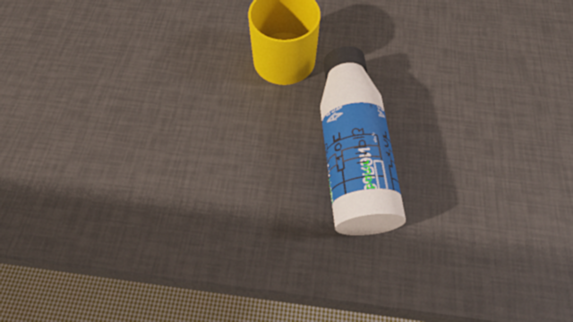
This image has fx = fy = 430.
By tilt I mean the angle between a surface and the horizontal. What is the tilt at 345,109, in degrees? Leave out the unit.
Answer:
24
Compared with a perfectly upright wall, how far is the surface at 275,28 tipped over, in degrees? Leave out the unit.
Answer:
1
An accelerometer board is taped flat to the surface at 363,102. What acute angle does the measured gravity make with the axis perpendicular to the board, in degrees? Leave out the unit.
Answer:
9
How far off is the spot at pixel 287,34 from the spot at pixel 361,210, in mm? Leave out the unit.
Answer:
170
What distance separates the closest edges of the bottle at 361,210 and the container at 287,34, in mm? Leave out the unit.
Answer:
9
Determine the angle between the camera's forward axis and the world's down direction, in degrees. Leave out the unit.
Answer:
26
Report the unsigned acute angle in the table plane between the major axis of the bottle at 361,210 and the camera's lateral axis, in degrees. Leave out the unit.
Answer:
86
